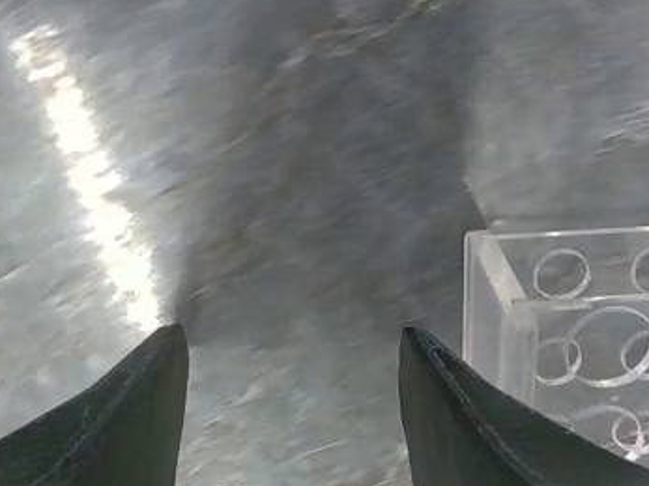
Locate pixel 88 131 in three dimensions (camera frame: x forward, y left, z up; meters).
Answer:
(0.137, 0.044, 0.021)

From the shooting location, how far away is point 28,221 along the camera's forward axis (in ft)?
0.471

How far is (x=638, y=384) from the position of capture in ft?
0.522

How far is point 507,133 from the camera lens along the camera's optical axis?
138 millimetres

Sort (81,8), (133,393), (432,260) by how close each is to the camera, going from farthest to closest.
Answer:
(432,260), (81,8), (133,393)

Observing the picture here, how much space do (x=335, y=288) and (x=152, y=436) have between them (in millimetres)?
52

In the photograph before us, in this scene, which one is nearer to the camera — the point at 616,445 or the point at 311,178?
the point at 311,178

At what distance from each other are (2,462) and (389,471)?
4.14 inches

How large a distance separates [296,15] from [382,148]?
2.9 cm

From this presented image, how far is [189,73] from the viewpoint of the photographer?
133 millimetres

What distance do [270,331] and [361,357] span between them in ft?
0.067

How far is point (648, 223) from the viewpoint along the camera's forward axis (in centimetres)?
14.5

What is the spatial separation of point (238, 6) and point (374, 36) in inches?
0.97

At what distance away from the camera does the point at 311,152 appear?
0.455 ft

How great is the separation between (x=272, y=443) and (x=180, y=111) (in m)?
0.078

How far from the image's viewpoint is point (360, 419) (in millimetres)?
163

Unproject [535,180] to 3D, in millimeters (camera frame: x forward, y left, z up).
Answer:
(141, -40, 12)

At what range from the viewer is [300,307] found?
152 millimetres

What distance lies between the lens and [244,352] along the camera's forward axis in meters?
0.156

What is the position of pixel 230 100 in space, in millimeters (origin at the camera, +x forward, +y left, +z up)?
(135, 17, 26)

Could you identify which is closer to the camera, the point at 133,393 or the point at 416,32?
the point at 133,393

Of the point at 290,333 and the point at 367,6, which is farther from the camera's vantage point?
the point at 290,333

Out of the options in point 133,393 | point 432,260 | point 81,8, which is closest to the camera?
point 133,393
